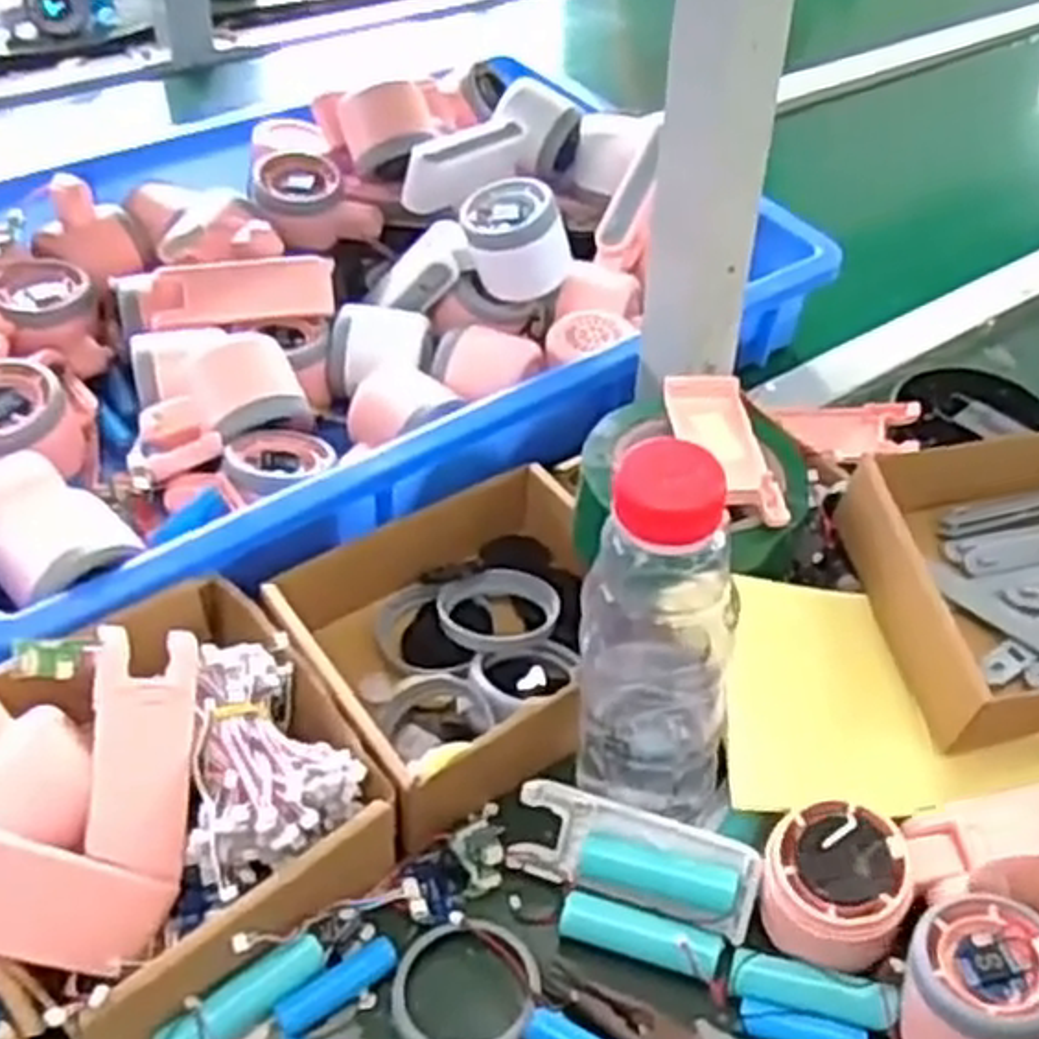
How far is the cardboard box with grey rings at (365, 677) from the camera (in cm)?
59.0
